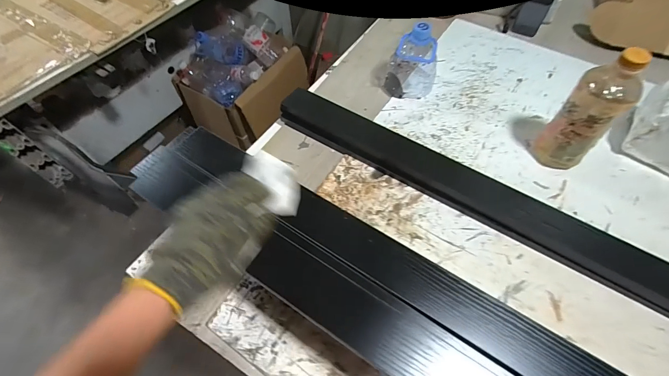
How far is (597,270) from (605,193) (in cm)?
14.4

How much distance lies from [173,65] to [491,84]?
1216mm

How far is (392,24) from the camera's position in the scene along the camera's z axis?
2.636ft

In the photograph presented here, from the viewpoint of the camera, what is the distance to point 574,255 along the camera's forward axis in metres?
0.469

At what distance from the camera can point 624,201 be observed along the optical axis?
527 millimetres

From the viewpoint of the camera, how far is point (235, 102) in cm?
124.4

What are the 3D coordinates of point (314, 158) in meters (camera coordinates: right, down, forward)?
(-0.036, -0.052, 0.577)

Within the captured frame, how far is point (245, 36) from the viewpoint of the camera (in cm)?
130.2

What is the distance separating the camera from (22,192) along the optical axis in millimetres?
1579

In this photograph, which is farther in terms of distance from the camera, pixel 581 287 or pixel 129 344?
pixel 581 287

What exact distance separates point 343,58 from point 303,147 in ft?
0.908

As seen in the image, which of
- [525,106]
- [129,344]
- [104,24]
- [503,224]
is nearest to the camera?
[129,344]

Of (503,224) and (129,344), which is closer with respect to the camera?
(129,344)

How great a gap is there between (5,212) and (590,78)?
226.2 centimetres

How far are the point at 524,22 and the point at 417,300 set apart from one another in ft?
2.366

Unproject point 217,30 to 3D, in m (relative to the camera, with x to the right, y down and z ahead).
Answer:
(-0.490, -0.661, 1.366)

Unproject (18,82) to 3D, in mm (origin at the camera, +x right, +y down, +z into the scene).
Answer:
(-698, -233, 721)

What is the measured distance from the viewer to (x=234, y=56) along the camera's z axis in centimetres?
132.4

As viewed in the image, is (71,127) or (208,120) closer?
(71,127)

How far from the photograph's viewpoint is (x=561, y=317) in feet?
1.412

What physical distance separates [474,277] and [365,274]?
183mm

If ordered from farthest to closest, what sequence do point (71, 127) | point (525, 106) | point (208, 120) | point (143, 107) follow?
point (208, 120) → point (143, 107) → point (71, 127) → point (525, 106)

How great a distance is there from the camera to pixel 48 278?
150.4 cm
